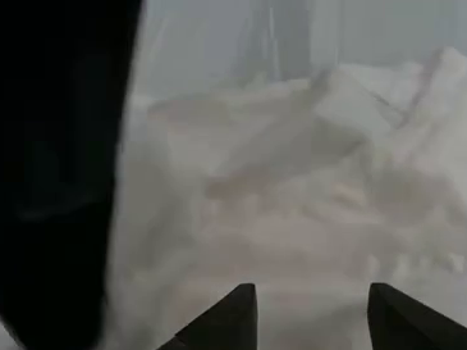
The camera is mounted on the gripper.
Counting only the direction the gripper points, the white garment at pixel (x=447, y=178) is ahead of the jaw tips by 0.034 meters.
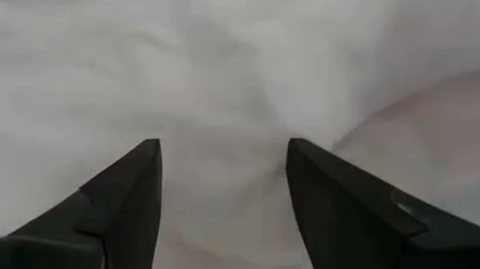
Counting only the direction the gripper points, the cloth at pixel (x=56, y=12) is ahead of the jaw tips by 0.048 meters.
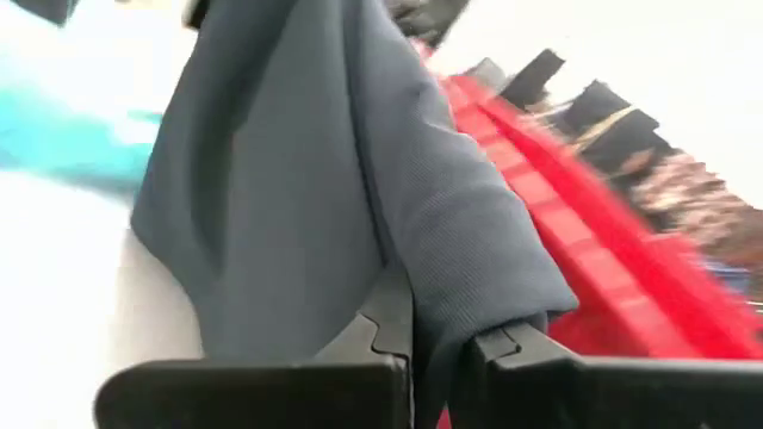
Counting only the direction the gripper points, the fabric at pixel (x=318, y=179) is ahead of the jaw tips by 0.024 meters.
